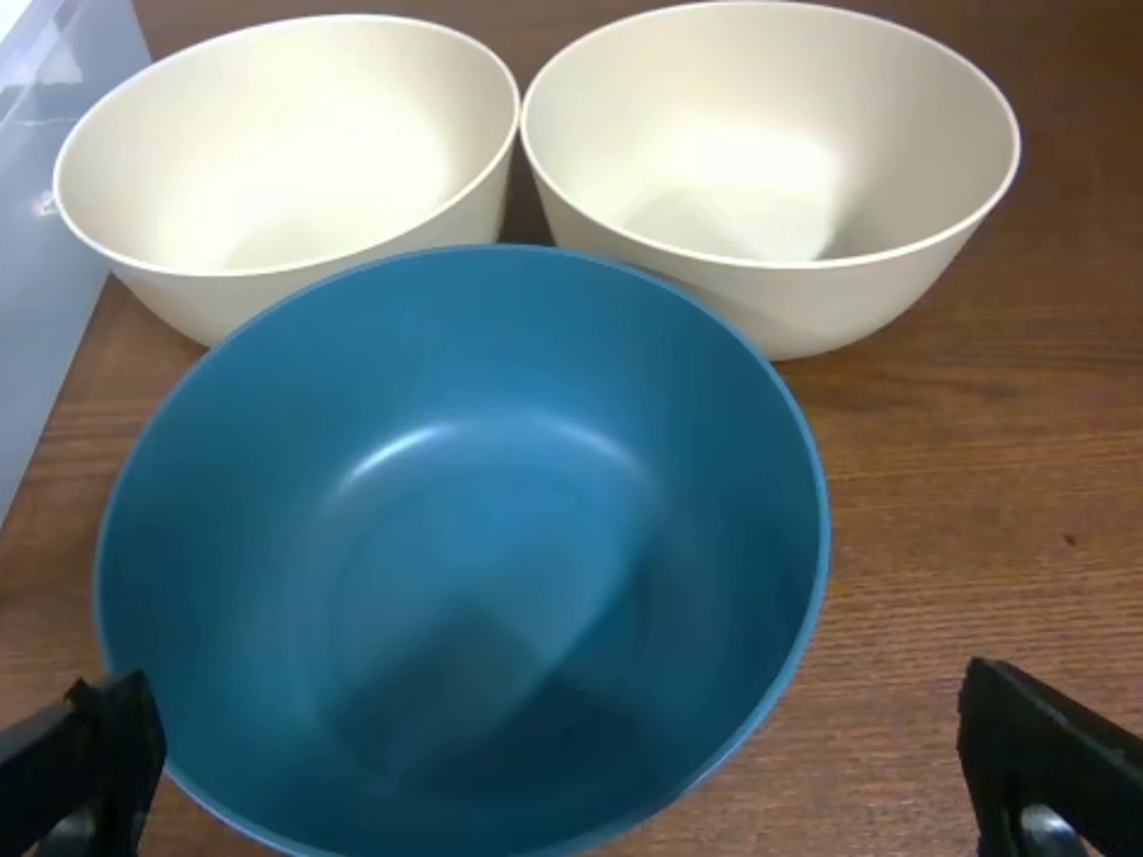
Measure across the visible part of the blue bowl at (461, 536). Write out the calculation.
Physical size ≈ 16.2 cm
Edges: (98, 553), (829, 553)
Apparent size = 829 − 98 = 731 px
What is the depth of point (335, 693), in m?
0.215
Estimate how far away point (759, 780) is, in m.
0.202
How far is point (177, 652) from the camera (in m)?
0.185
